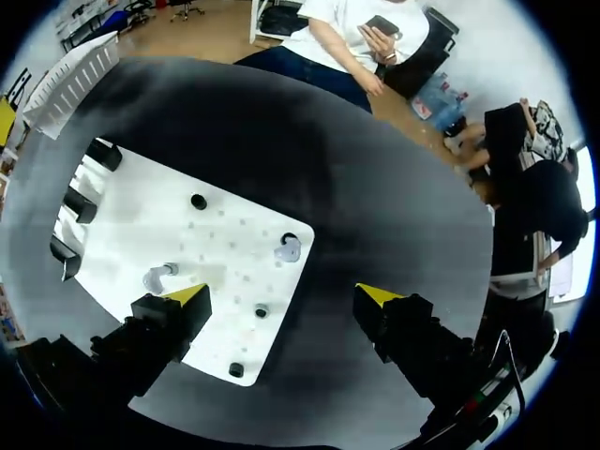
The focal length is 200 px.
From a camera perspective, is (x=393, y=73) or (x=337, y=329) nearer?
(x=337, y=329)

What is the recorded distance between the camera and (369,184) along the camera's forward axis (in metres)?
0.199

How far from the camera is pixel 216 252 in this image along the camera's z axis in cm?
15.1

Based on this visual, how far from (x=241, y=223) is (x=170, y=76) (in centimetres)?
25.3

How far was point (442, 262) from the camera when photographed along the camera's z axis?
196 millimetres

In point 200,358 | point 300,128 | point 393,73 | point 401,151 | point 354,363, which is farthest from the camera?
point 393,73

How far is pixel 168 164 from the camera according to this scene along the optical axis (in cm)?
16.7

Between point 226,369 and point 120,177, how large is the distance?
0.694ft

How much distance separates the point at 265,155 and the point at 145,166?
12.4cm

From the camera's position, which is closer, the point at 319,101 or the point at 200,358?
the point at 200,358

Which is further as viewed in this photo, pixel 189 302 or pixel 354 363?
pixel 354 363

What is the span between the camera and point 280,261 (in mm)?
157

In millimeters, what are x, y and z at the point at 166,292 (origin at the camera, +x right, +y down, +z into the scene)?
(-103, 62, 135)

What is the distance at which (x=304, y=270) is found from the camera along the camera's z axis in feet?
0.545

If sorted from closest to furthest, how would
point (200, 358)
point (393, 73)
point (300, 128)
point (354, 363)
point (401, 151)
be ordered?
point (200, 358) → point (354, 363) → point (300, 128) → point (401, 151) → point (393, 73)

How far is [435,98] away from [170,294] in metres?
1.925

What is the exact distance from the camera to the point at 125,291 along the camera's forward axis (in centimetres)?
12.6

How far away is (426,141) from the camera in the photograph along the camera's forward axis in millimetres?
1290

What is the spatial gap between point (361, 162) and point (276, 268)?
5.68 inches

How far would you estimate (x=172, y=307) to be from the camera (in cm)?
6.4

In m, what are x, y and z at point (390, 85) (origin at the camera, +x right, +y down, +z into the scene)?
(0.972, -1.276, 1.405)

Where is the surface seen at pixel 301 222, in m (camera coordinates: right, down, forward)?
(0.010, 0.003, 0.168)

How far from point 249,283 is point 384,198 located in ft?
0.530
